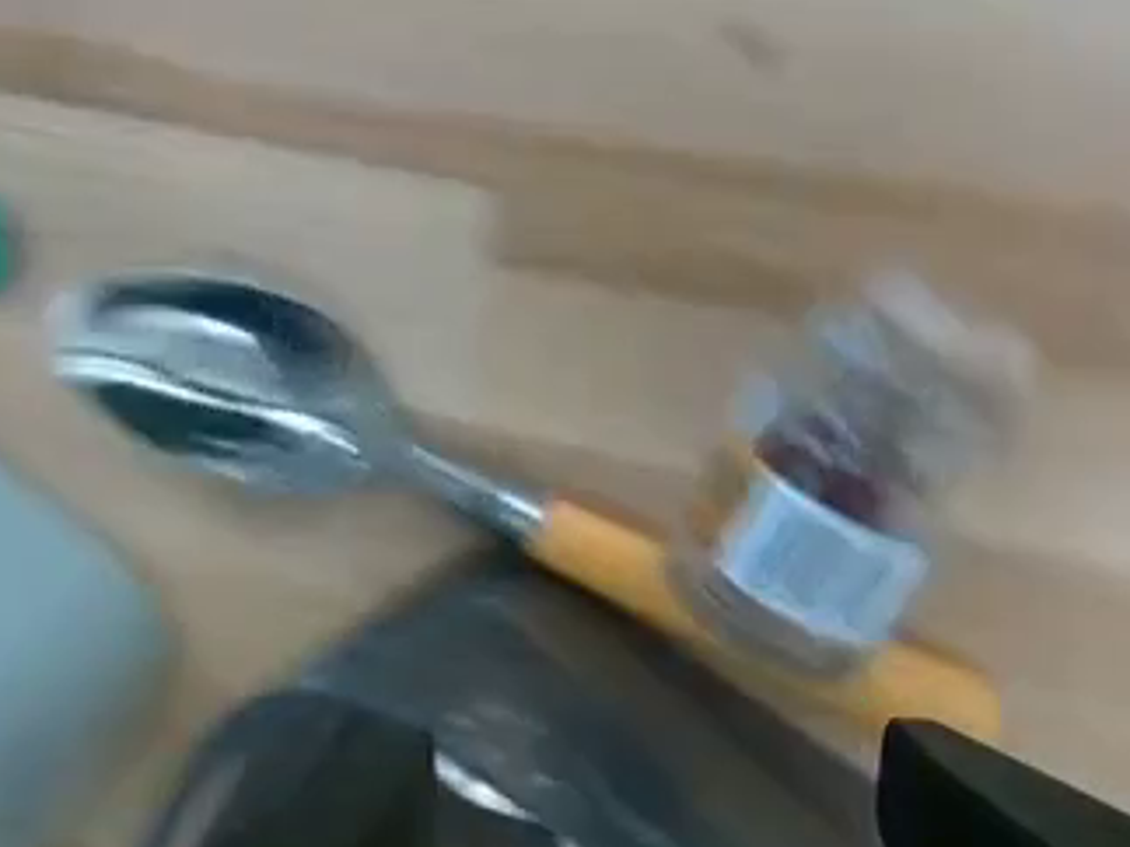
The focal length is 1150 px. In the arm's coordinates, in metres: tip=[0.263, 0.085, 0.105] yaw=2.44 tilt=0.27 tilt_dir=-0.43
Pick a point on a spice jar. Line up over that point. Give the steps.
Spice jar: pixel (925, 376)
Going straight down, the gripper lands at: (770, 509)
Gap right in the image ≈ 0.022 m
Gap up in the image ≈ 0.014 m
Image right, in the arm's axes = (cos(yaw), sin(yaw)) = (cos(2.44), sin(2.44)) = (-0.764, 0.645)
Image up, in the arm's axes = (-sin(yaw), cos(yaw)) = (-0.645, -0.764)
Move = gap right × image right + gap up × image up = 0.022 × (-0.764, 0.645) + 0.014 × (-0.645, -0.764) = (-0.026, 0.003) m
Goal = tip + move = (0.263, 0.085) + (-0.026, 0.003) = (0.237, 0.088) m
Length of the move = √((-0.026)² + 0.003²) = 0.026 m
Lined up already (within 0.02 m)? 0.026 ≥ 0.02, so no
